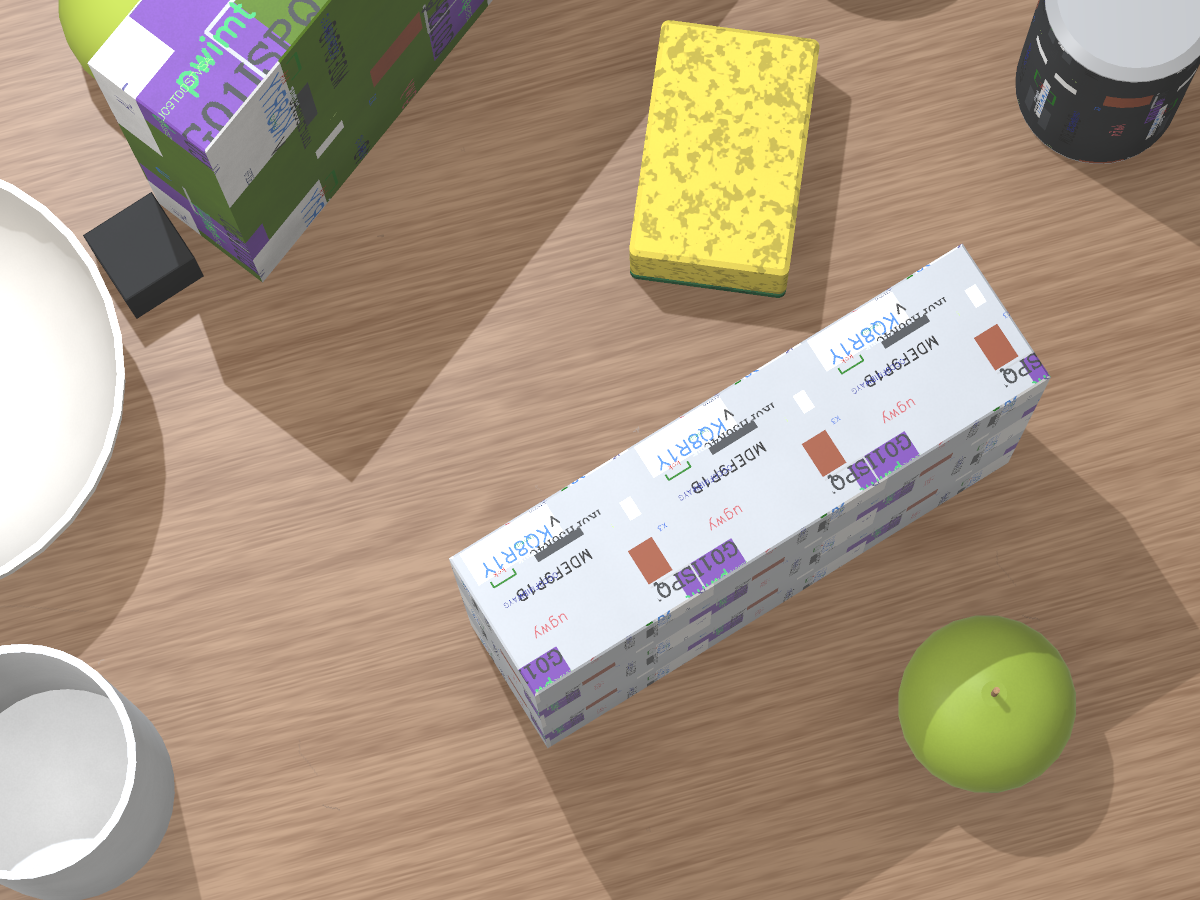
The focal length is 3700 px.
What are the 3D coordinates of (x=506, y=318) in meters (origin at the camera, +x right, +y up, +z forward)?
(-0.037, 0.052, 1.475)

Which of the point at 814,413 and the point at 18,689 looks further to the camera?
the point at 18,689

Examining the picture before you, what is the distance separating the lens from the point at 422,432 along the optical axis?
146.7 centimetres

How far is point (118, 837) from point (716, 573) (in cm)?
24.5

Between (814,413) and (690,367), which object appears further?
(690,367)

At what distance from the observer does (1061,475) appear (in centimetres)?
146.0

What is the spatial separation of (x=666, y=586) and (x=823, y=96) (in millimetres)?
284

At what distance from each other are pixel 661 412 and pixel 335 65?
0.205 m

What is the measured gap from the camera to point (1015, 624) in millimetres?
1403

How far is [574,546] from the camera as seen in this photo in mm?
1293

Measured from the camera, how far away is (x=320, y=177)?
1448 mm

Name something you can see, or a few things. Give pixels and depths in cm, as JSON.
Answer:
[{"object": "block", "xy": [144, 255], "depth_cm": 144.9}]

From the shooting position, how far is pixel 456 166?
148.7 cm

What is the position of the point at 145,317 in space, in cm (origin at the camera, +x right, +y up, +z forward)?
(-18.1, 5.3, 147.7)

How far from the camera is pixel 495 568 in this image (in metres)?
1.292

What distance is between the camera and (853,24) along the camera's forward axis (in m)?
1.496

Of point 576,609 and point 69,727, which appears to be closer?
point 576,609

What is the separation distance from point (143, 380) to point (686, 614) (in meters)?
0.276
